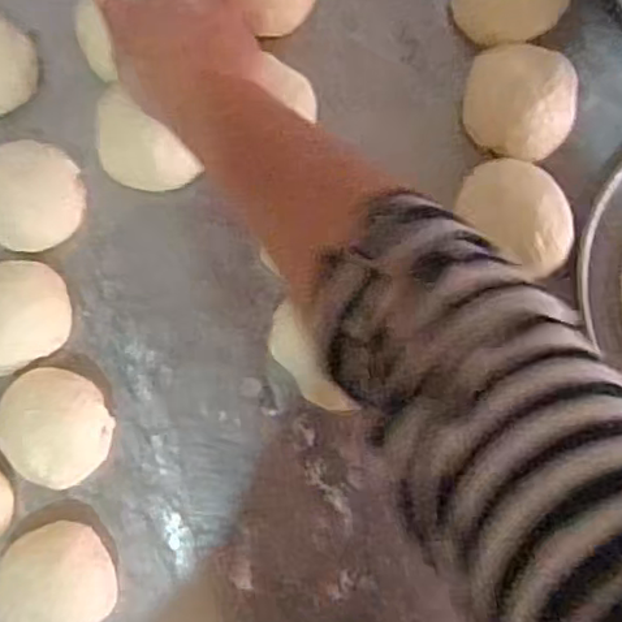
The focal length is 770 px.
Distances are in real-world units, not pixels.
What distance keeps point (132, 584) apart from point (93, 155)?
27.2 cm

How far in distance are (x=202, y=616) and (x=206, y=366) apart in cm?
15.5

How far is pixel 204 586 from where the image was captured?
0.477m

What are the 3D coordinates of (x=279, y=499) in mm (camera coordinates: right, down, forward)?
(-22, 118, 485)

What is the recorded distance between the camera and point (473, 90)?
0.521 metres

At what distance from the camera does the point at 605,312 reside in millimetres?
505

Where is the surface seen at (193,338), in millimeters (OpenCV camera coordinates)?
(-77, 18, 488)

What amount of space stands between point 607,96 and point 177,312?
0.328 meters

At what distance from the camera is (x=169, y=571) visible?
47.4cm

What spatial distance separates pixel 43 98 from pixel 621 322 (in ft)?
1.324

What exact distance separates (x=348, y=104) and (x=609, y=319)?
0.218 metres

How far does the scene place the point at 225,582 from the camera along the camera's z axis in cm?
47.9

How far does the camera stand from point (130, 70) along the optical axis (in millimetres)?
438

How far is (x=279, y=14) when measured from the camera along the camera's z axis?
0.508 meters

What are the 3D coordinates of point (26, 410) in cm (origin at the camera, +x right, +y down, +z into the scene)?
(-17.0, 5.9, 44.6)

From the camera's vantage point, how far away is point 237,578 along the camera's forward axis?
18.90 inches

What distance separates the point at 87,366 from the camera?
0.480 m
